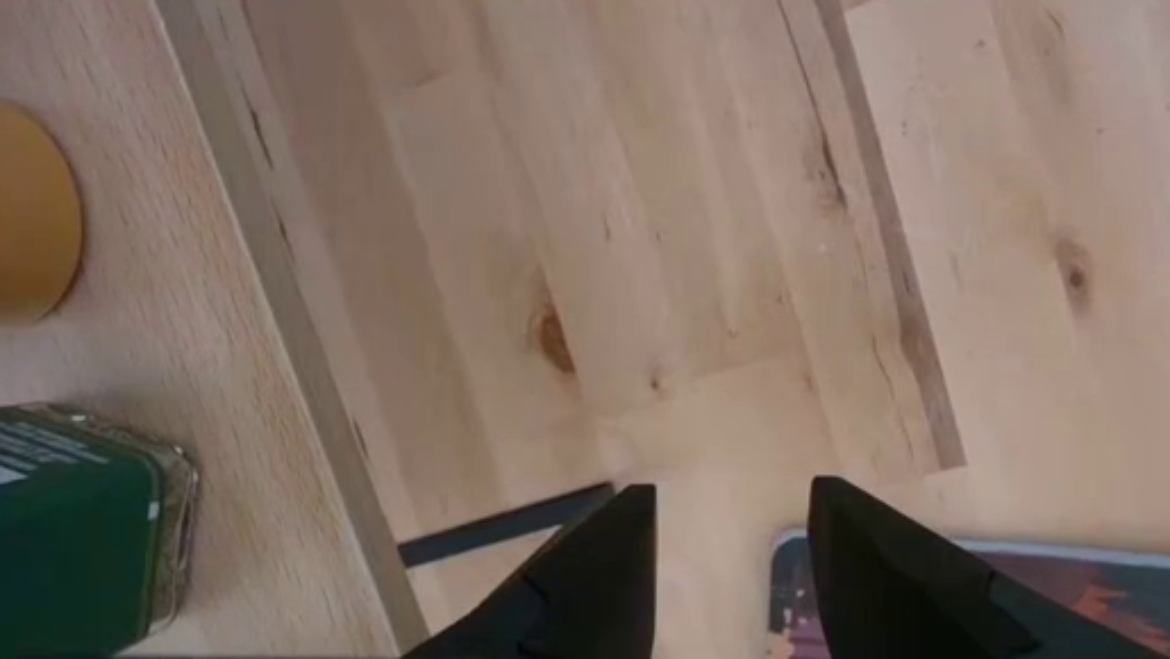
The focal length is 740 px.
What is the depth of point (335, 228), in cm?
30.0
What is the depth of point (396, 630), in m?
0.15
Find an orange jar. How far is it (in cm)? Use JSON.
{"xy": [12, 198], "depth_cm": 13.6}
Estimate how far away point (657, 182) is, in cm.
27.3
